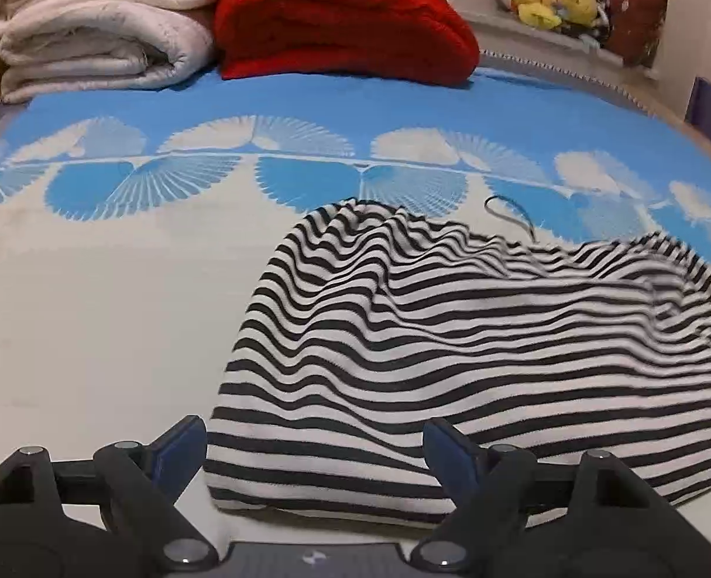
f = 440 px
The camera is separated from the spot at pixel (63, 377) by 27.2cm.
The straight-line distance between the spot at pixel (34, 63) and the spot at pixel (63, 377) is 88.3cm.
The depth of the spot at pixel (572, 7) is 121.3cm.
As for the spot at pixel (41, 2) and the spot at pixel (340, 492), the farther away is the spot at pixel (41, 2).
